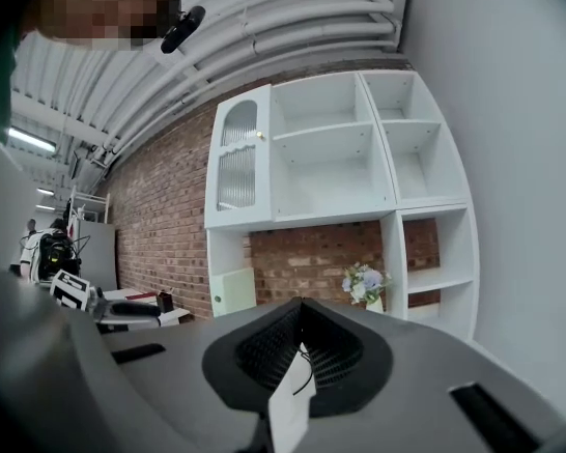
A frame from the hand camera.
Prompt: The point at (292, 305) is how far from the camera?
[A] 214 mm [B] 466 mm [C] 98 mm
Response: C

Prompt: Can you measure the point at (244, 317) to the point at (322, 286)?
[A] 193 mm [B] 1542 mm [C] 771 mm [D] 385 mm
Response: C

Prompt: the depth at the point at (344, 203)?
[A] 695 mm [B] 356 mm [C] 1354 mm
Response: A

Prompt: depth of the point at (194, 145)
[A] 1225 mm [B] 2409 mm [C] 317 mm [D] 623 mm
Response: A

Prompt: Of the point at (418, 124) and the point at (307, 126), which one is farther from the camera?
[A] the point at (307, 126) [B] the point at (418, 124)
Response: A

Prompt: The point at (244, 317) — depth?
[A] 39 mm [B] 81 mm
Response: B

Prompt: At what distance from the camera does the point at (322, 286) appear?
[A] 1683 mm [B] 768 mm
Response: B

